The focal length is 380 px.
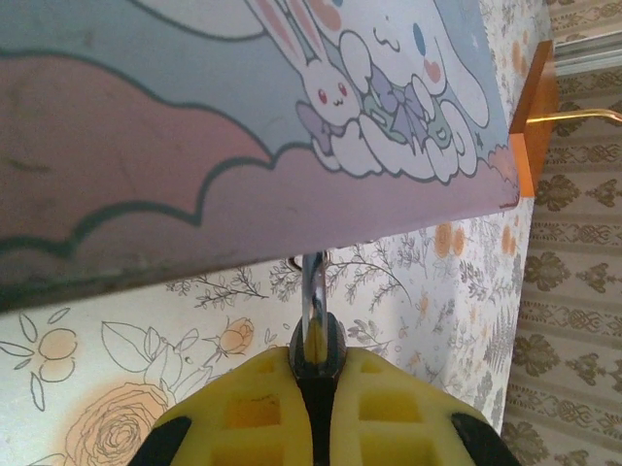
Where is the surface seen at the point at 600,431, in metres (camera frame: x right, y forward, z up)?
(0.410, 0.538, -0.284)

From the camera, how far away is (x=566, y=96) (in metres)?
0.695

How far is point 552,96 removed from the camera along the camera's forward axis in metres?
0.593

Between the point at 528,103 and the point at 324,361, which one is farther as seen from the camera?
the point at 528,103

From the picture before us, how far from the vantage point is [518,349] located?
62.6cm

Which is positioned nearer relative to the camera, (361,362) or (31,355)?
(361,362)

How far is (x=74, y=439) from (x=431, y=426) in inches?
4.87

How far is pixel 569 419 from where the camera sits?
1.841ft

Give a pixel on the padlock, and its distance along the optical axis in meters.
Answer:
(316, 340), 0.081 meters

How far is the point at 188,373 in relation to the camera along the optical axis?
156 millimetres

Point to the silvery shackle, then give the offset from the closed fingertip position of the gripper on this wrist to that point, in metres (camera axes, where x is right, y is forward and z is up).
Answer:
(312, 286), offset (-0.002, -0.012, 0.023)

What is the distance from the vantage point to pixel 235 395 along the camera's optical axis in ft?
0.236

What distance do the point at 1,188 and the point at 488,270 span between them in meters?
0.491

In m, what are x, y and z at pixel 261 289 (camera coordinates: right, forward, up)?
(-0.025, 0.183, -0.027)

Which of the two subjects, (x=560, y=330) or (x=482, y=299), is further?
(x=560, y=330)

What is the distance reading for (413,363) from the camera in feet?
1.045

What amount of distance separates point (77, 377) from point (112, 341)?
15 millimetres

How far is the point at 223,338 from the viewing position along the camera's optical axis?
6.62 inches

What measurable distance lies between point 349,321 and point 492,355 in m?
0.357

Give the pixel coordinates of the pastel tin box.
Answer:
[243,126]
